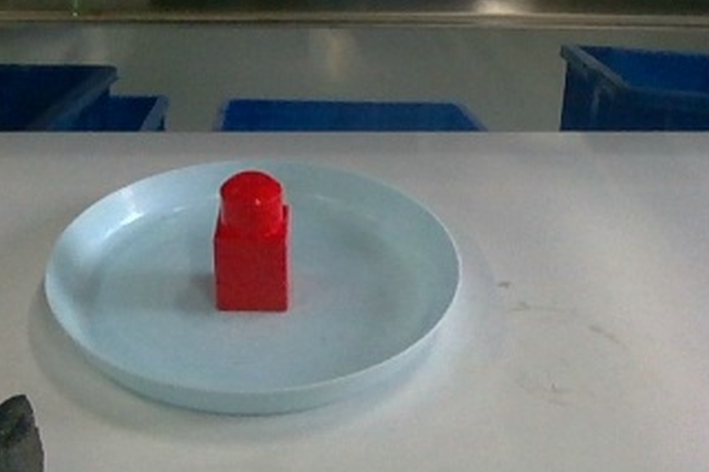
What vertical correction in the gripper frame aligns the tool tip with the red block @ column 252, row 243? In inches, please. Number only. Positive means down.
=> 4.7
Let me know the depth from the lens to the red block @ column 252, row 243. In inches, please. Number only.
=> 14.6
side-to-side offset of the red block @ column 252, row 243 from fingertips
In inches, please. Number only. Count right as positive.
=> -1.6
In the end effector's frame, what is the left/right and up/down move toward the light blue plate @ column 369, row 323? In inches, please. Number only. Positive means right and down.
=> 0.3, 6.2
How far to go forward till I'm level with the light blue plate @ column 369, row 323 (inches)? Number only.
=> 9.4
